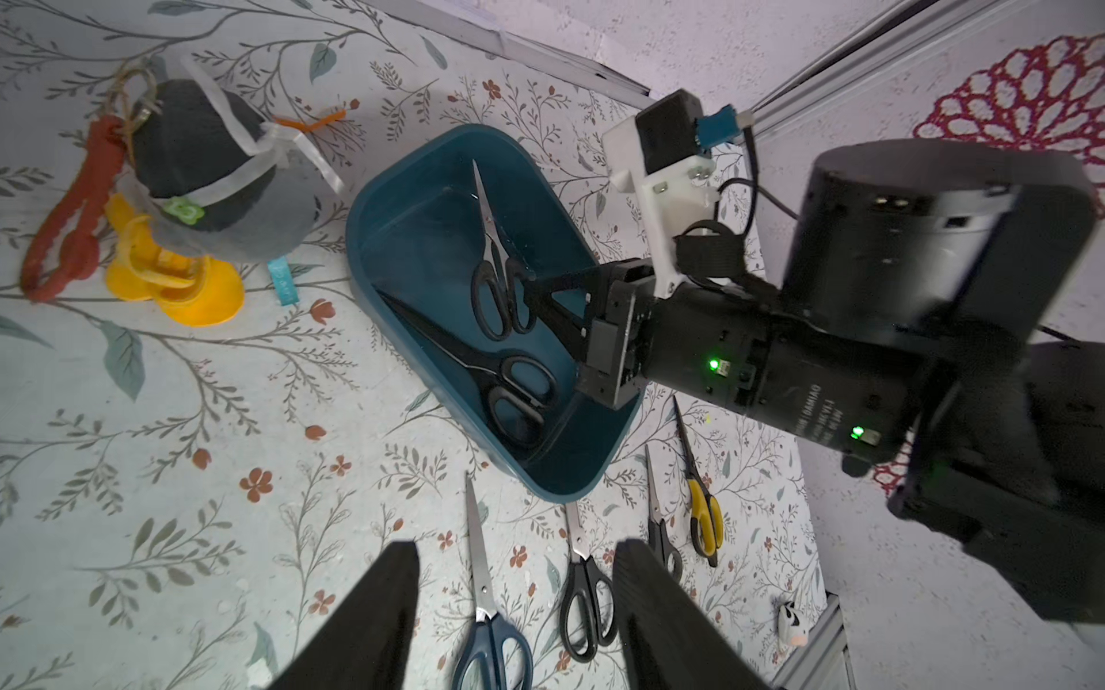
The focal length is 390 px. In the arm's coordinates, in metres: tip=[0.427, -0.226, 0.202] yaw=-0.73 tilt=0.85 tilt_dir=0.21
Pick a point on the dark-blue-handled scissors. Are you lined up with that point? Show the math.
Dark-blue-handled scissors: at (500, 269)
Spot straight below the gripper: (363, 472)
Gap right in the image: about 0.070 m
Gap up in the image: about 0.127 m
Image right, in the arm's axes = (cos(yaw), sin(yaw)) = (cos(-0.73), sin(-0.73)) = (0.745, -0.667)
Image up, in the arm's axes = (-sin(yaw), cos(yaw)) = (0.667, 0.745)
Move = gap right * image right + gap up * image up = 0.070 * (0.745, -0.667) + 0.127 * (0.667, 0.745) = (0.137, 0.048) m
Target = tip + move = (0.427, -0.226) + (0.137, 0.048) = (0.564, -0.178) m
Length of the move = sqrt(0.137^2 + 0.048^2) = 0.145 m
Lined up (within 0.02 m)? 0.145 >= 0.02, so no
